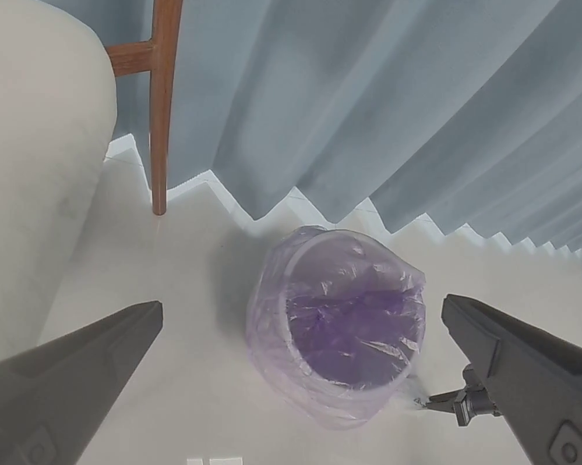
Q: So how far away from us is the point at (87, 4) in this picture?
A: Around 27.5 centimeters.
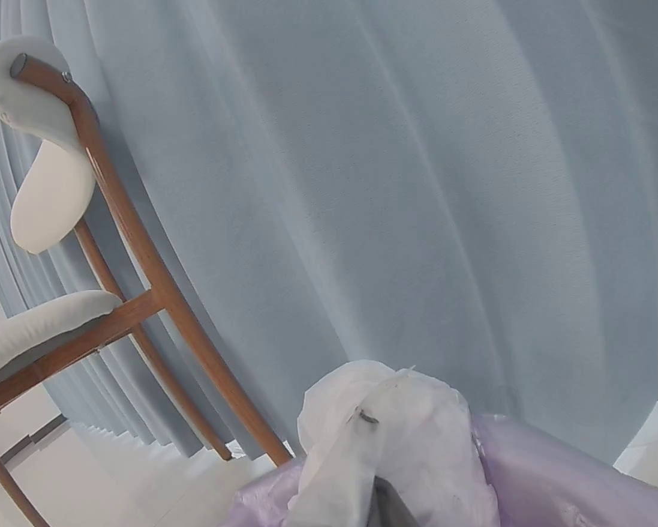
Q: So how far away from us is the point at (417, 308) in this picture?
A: Around 26.2 centimeters.
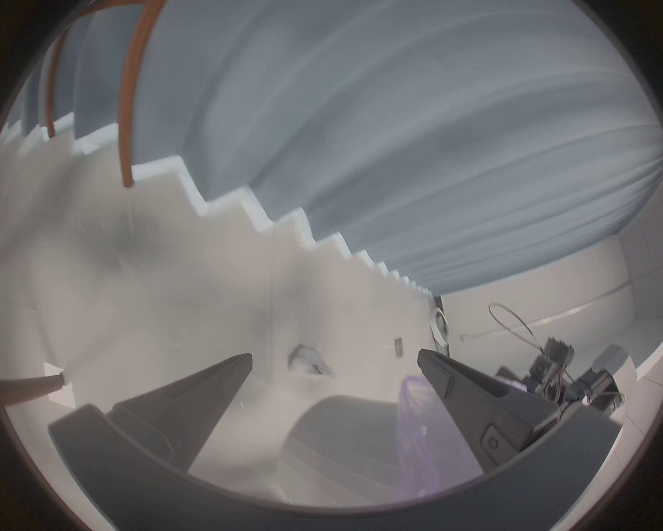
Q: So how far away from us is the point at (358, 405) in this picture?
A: Around 57.6 centimeters.
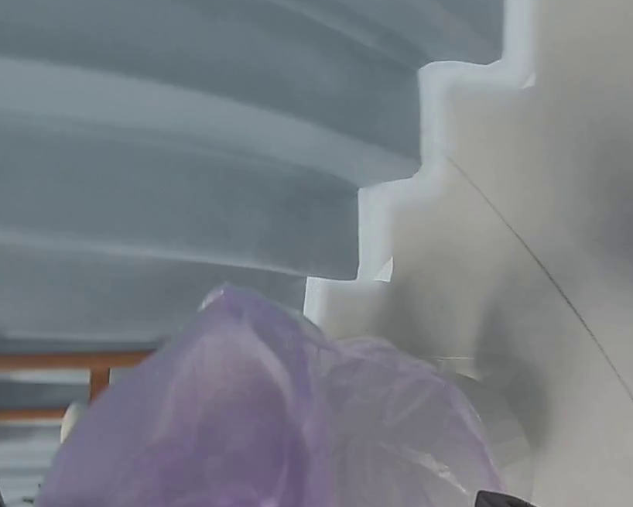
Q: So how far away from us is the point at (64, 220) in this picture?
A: Around 39.4 centimeters.
